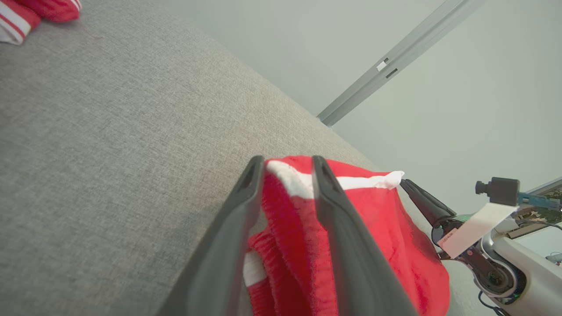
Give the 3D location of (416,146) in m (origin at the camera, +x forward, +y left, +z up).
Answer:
(0.786, -0.495, 0.011)

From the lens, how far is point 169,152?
0.143 meters

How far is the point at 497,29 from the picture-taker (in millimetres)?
523

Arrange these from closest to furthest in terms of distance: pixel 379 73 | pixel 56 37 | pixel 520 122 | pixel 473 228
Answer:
pixel 56 37 → pixel 473 228 → pixel 379 73 → pixel 520 122

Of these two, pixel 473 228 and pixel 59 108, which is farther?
pixel 473 228

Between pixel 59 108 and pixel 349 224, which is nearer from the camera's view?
pixel 349 224

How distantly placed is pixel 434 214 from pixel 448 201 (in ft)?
3.018

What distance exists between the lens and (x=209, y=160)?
16.0cm

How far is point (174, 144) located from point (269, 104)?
149mm

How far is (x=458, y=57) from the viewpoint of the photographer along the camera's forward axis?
57.4 cm

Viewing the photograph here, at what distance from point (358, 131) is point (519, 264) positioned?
57.6 centimetres

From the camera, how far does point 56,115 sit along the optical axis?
112 mm

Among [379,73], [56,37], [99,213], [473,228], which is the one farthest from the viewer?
[379,73]

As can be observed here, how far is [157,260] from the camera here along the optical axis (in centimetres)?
10.6

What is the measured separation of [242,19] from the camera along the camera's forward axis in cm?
53.1

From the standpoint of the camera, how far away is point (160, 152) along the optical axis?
13.9 cm

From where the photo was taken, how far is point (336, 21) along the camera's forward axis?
20.75 inches

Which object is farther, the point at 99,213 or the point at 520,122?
the point at 520,122

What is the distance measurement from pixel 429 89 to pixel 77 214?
797mm

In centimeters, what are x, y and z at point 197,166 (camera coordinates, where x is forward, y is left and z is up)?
(15.1, 5.9, -1.2)

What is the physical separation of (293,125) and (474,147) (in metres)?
0.865

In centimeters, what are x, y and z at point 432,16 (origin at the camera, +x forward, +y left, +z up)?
(51.4, -36.9, 33.0)

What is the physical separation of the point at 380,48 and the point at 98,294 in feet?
2.219
